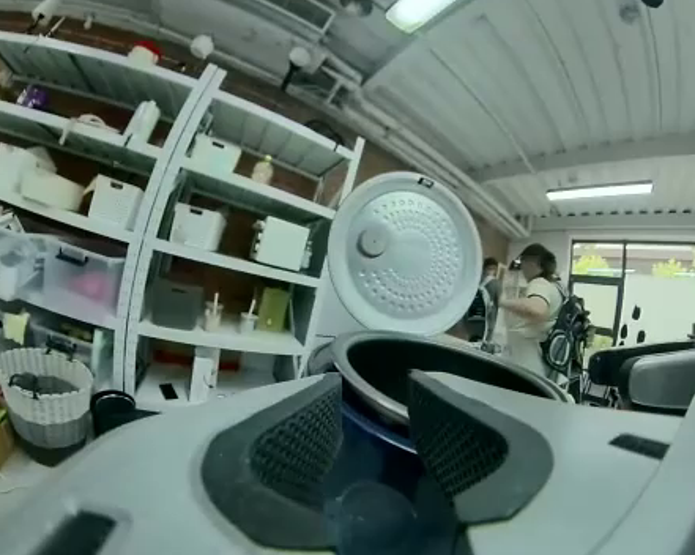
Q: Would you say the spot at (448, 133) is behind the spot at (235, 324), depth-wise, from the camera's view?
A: yep
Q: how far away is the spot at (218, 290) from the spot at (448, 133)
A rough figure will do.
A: 2.7 metres
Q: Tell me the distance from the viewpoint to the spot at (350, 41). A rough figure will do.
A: 1.4 metres
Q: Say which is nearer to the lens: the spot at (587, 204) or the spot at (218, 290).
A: the spot at (218, 290)
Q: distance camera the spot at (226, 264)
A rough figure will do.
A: 1.2 metres
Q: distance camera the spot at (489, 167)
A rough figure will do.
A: 2.5 metres
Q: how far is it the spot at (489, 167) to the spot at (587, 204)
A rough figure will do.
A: 1.7 metres
